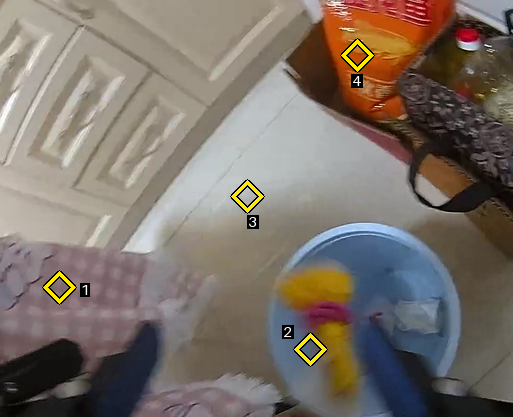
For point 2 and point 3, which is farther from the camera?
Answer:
point 3
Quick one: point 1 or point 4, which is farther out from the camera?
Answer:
point 4
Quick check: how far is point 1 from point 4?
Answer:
56.4 cm
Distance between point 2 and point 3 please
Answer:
48.3 cm
